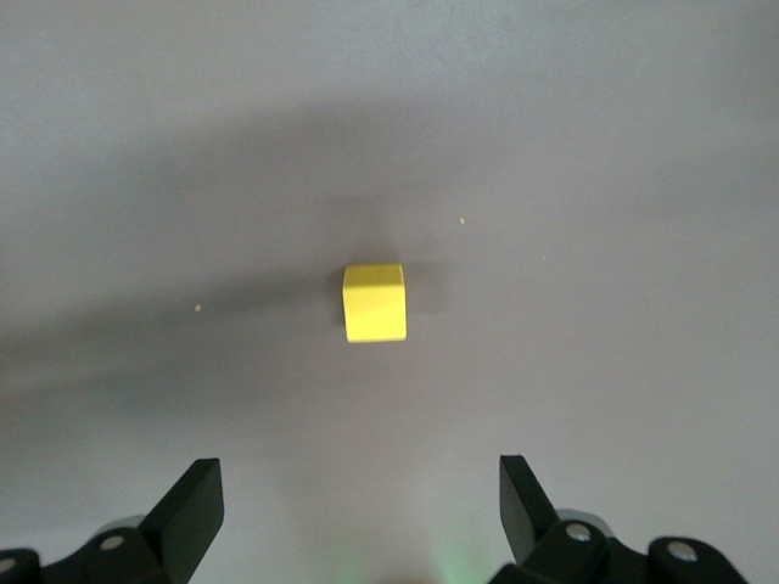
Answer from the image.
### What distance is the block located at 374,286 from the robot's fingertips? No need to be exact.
The gap from the gripper tips to the block located at 374,286 is around 220 mm.

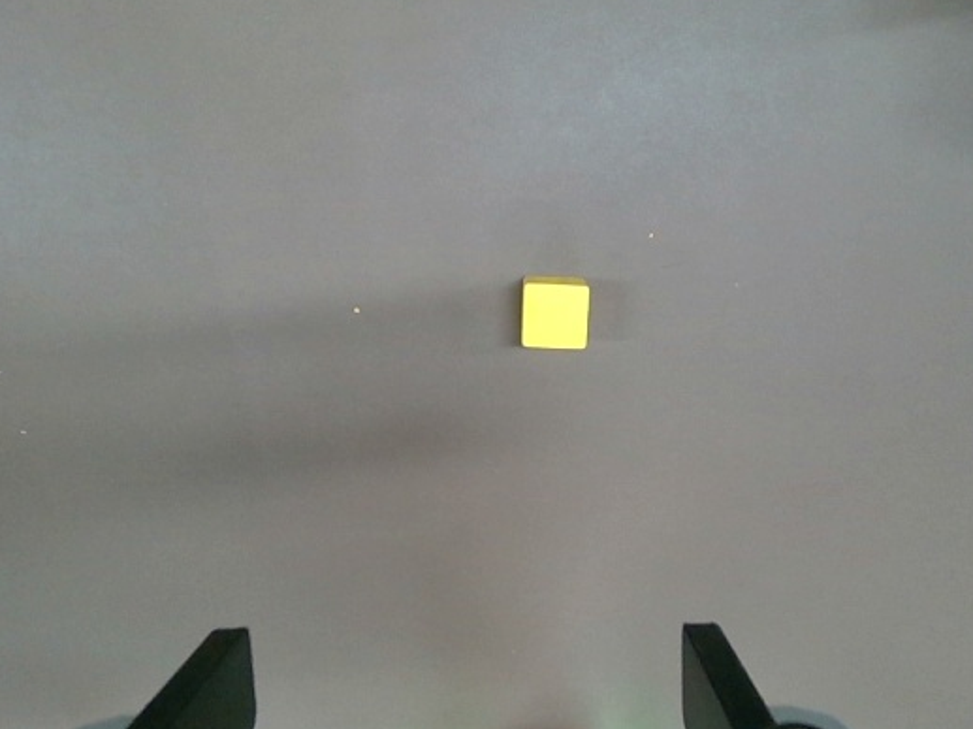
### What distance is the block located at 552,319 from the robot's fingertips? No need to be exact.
The gap from the gripper tips to the block located at 552,319 is around 405 mm.

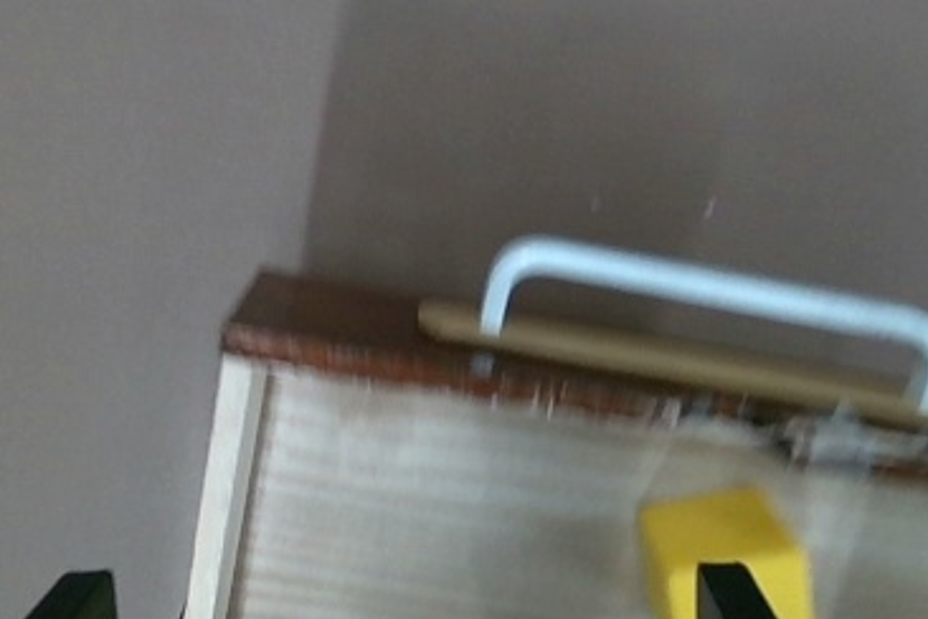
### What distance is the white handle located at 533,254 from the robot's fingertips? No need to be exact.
The gap from the gripper tips to the white handle located at 533,254 is around 169 mm.

